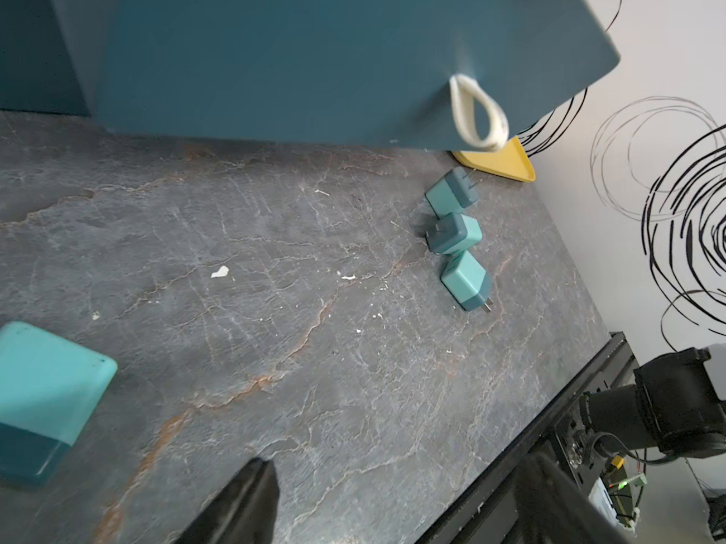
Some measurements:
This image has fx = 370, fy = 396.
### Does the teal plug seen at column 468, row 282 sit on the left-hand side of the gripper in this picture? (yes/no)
no

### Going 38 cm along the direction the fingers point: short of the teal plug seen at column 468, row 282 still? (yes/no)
no

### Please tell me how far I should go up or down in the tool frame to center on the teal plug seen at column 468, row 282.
9.7 cm down

